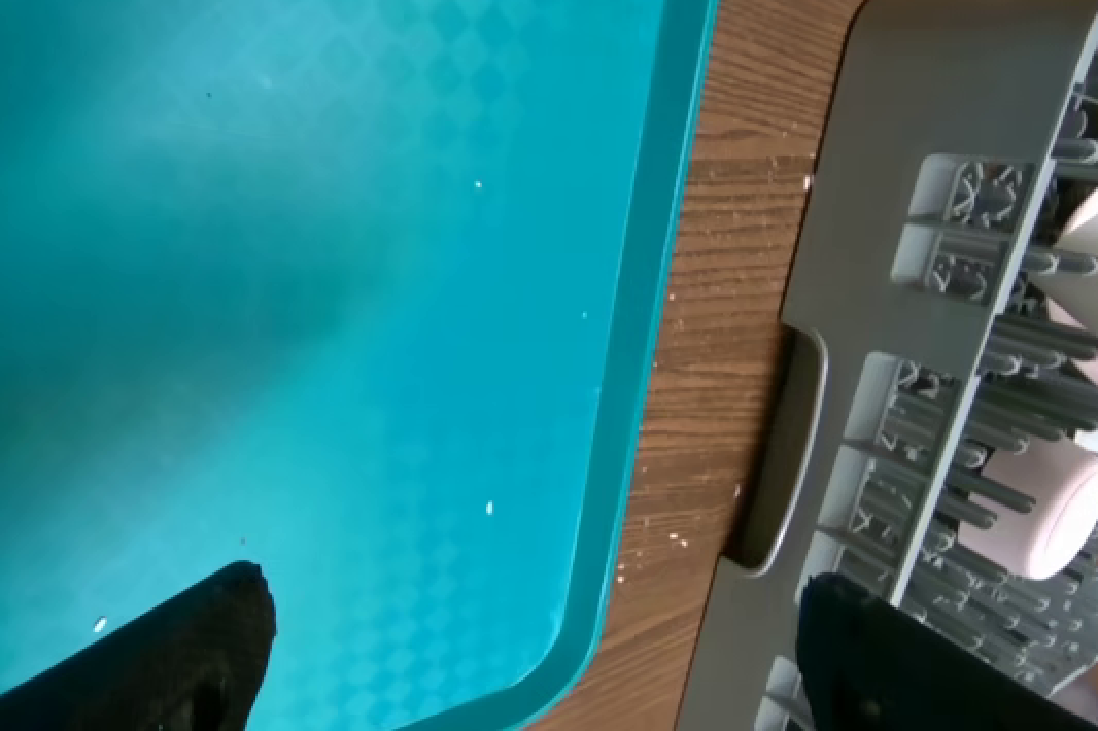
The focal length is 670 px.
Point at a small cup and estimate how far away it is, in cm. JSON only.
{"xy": [1033, 542], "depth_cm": 44.0}
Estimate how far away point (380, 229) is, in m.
0.24
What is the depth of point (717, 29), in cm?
28.7
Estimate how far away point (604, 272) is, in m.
0.29
